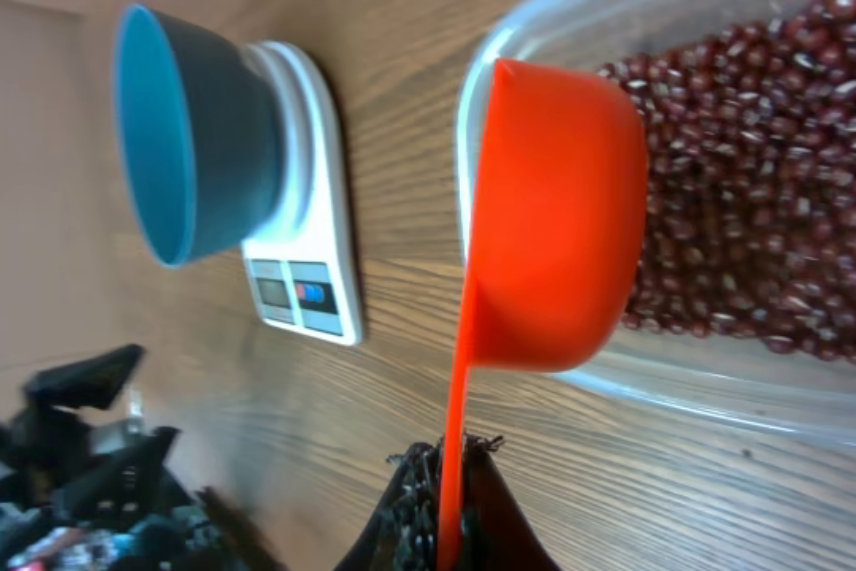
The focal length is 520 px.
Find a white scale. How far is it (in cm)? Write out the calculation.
Location: (297, 251)
Edge pixels: (273, 42), (308, 333)
Span in the image = √((308 − 273)² + (333 − 42)²) = 293 px
True span ≈ 21.2 cm
Distance from the camera = focal length × true span / span in the image = 520 × 21.2 / 293 = 37.6 cm
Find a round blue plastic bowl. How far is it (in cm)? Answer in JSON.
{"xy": [195, 103], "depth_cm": 28.2}
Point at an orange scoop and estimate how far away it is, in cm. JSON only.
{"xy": [561, 187], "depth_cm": 9.4}
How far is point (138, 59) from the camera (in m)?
0.364
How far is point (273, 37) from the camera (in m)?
0.410
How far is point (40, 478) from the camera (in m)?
0.372
